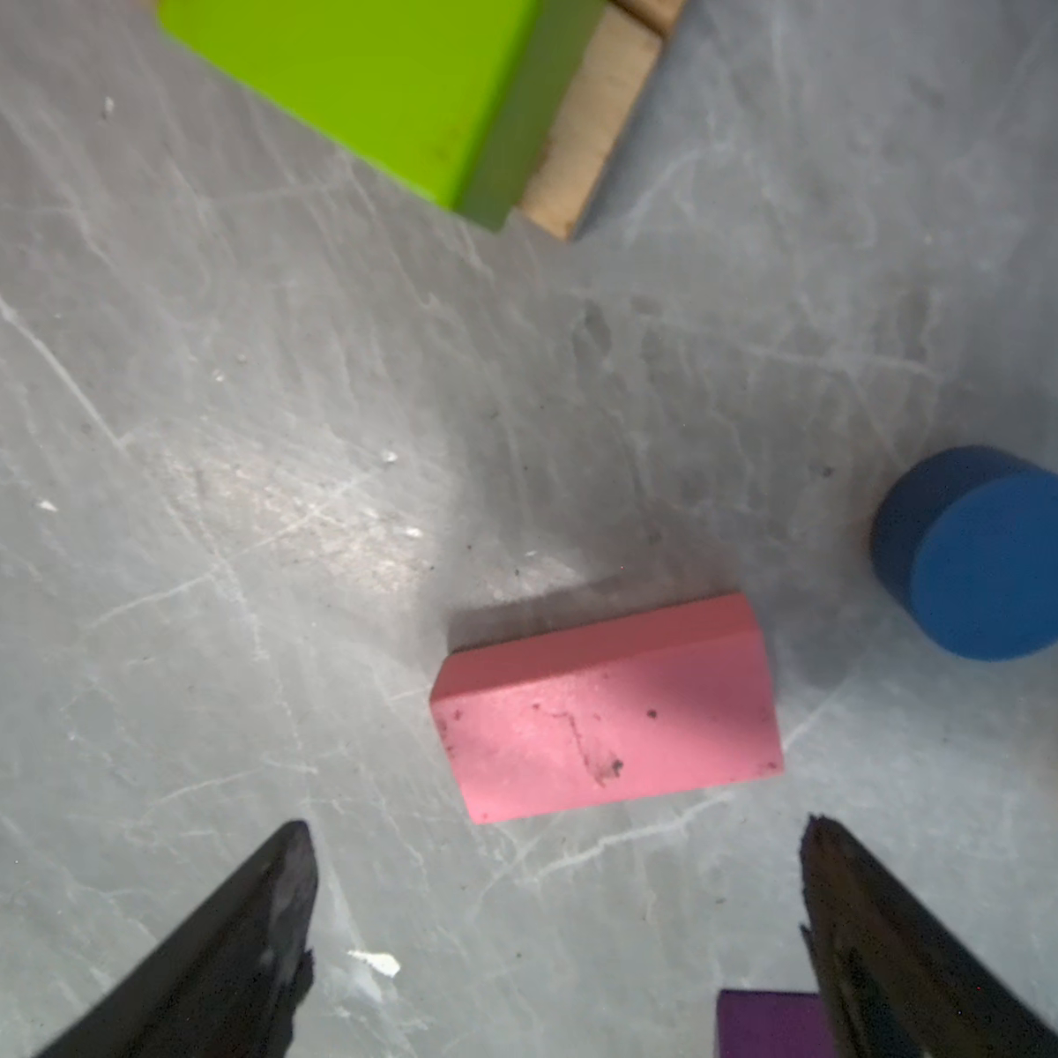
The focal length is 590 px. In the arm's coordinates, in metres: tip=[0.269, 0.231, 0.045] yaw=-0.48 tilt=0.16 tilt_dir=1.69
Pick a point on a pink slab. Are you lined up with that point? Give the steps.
Pink slab: at (607, 720)
Spot straight below the gripper: (562, 770)
Error right in the picture ≈ 0.008 m
Error up in the picture ≈ 0.011 m
Picture right, in the arm's axes = (cos(yaw), sin(yaw)) = (cos(-0.48), sin(-0.48)) = (0.887, -0.462)
Picture up, in the arm's axes = (-sin(yaw), cos(yaw)) = (0.462, 0.887)
Move = error right * picture right + error up * picture up = 0.008 * (0.887, -0.462) + 0.011 * (0.462, 0.887) = (0.012, 0.006) m
New position = tip + move = (0.269, 0.231) + (0.012, 0.006) = (0.281, 0.237) m
Length of the move = sqrt(0.012^2 + 0.006^2) = 0.013 m
Lined up (within 0.02 m)? 0.013 < 0.02, so yes
